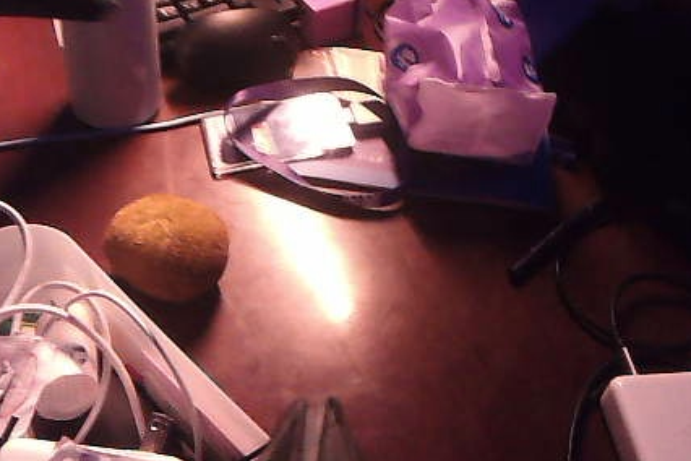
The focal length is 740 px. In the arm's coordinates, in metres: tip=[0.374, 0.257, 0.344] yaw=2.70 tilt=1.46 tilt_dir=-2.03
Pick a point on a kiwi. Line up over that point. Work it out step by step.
Kiwi: at (166, 247)
Going straight down, the gripper lands: below the image
Error right in the image ≈ -0.086 m
Error up in the image ≈ 0.230 m
Image right, in the arm's axes = (cos(yaw), sin(yaw)) = (cos(2.70), sin(2.70)) = (-0.904, 0.427)
Image up, in the arm's axes = (-sin(yaw), cos(yaw)) = (-0.427, -0.904)
Move = error right × image right + error up × image up = -0.086 × (-0.904, 0.427) + 0.230 × (-0.427, -0.904) = (-0.020, -0.245) m
Target = tip + move = (0.374, 0.257) + (-0.020, -0.245) = (0.354, 0.012) m
Distance to move = √((-0.020)² + (-0.245)²) = 0.246 m
Lined up before moving (within 0.02 m)? 0.246 ≥ 0.02, so no
